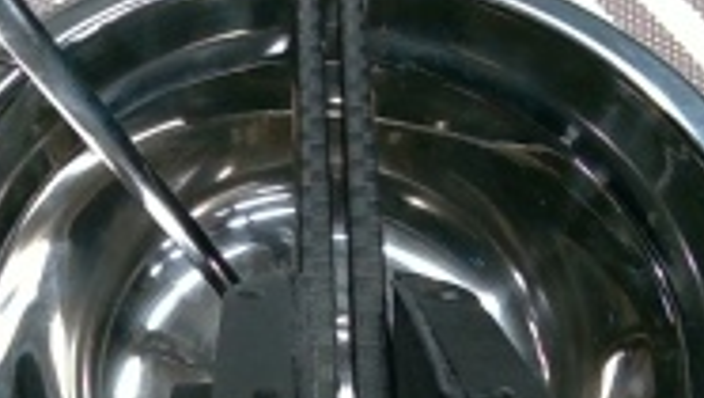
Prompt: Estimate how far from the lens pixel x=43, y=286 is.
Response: 126 mm.

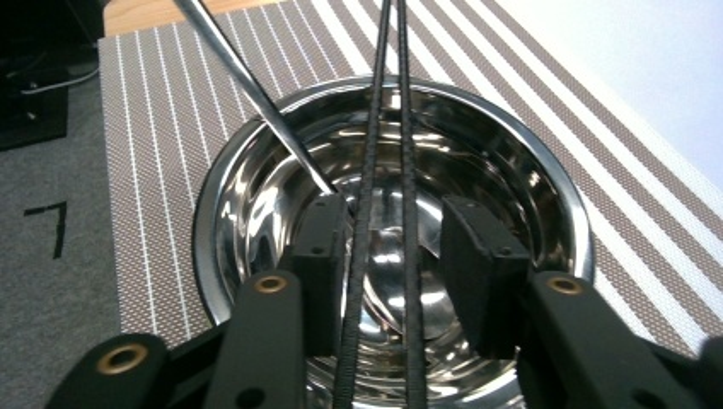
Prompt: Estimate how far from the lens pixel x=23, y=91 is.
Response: 1119 mm.

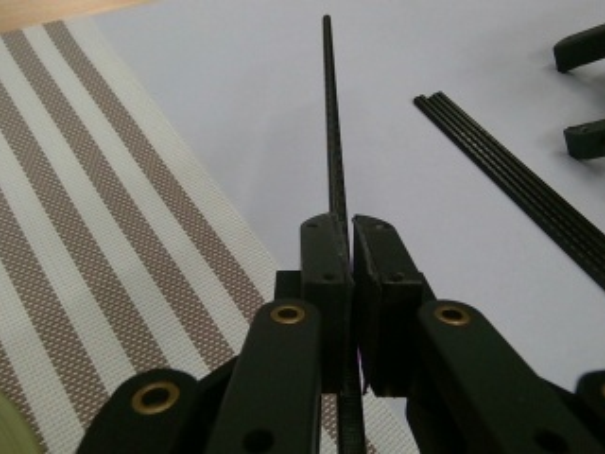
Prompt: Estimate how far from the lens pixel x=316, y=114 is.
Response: 242 mm.

